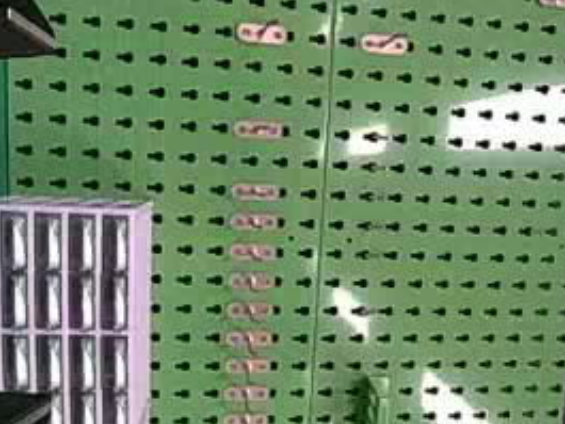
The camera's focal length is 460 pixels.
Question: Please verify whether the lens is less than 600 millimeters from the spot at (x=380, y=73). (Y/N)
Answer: N.

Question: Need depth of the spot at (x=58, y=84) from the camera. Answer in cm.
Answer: Somewhere near 71.6 centimeters.

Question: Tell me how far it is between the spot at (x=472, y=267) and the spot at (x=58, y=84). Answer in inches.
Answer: I get 29.7 inches.

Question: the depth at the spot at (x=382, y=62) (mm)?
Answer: Estimated at 758 millimeters.

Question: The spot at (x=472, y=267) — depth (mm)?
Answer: Close to 816 millimeters.

